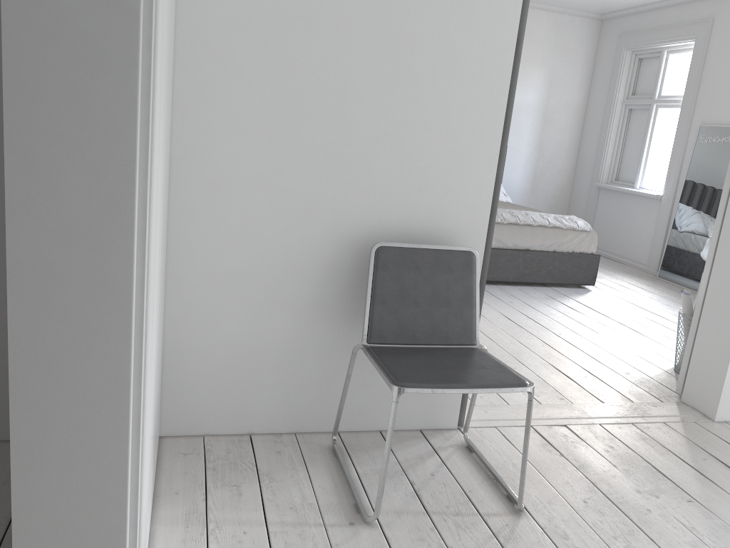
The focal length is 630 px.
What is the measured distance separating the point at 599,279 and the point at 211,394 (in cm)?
469

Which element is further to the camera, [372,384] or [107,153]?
[372,384]

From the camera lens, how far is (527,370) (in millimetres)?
3431

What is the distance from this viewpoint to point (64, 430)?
121 centimetres

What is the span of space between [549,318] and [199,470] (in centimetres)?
303

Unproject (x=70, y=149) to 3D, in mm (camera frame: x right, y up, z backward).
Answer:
(-509, 211, -1094)

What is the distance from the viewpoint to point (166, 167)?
186 cm

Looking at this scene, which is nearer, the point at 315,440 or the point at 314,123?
the point at 314,123

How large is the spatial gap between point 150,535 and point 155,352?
1.79 ft

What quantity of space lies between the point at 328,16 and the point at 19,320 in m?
1.46

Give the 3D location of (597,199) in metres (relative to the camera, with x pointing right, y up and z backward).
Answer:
(2.81, 0.87, -7.64)

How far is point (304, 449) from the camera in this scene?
2.36m

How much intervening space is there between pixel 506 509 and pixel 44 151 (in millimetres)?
1764

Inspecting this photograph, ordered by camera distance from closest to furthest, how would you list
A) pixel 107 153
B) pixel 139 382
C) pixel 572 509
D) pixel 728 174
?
pixel 107 153 < pixel 139 382 < pixel 572 509 < pixel 728 174

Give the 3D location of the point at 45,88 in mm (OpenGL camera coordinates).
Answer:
(-537, 308, -1061)

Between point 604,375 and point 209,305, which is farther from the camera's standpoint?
point 604,375

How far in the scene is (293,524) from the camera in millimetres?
1918

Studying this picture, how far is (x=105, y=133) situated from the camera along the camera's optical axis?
1.10 metres

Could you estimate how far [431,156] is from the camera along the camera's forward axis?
2.34 m

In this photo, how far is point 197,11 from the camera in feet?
6.64

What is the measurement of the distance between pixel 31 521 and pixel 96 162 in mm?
716

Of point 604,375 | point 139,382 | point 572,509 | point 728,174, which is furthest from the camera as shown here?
point 604,375

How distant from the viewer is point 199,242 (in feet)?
7.23
